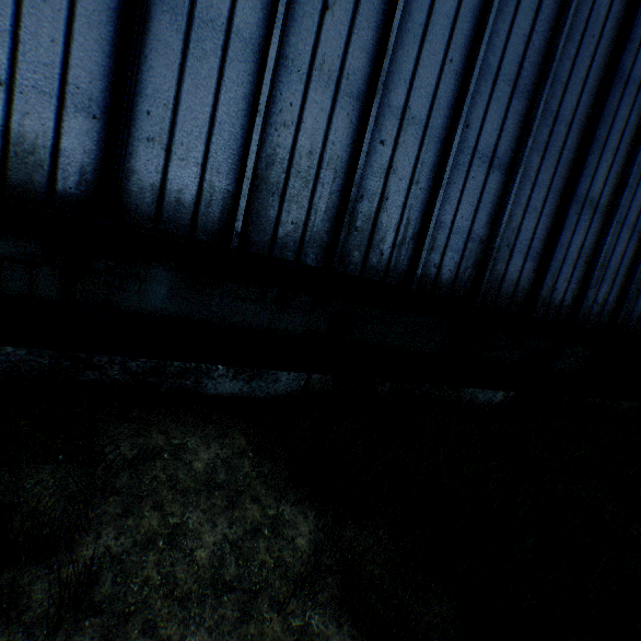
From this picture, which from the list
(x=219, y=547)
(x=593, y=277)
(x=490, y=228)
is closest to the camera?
(x=219, y=547)

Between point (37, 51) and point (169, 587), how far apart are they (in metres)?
5.04

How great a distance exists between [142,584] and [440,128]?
6.38 metres

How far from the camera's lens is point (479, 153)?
18.2ft

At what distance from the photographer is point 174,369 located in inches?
179

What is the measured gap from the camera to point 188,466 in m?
3.99

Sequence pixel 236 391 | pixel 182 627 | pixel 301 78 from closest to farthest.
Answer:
pixel 182 627 → pixel 301 78 → pixel 236 391

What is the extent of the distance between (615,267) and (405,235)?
5531 millimetres

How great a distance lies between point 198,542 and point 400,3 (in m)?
6.54

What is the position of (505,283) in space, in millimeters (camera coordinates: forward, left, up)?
(6521, -3415, 689)

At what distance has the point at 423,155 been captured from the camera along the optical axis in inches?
204

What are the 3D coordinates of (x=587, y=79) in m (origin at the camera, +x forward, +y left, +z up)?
(6.02, -4.59, 4.15)

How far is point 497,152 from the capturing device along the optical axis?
5678mm

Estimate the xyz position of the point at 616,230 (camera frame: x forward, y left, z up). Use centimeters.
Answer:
(736, -614, 189)

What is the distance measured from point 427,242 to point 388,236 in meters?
0.64

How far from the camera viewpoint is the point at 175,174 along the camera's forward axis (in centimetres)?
399

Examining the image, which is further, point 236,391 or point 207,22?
point 236,391

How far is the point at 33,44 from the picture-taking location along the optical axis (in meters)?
3.24

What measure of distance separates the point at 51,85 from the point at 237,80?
73.8 inches

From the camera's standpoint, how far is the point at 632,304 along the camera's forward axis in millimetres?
8291

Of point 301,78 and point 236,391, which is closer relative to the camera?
point 301,78

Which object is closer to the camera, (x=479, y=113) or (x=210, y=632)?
(x=210, y=632)

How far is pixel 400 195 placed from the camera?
520 centimetres
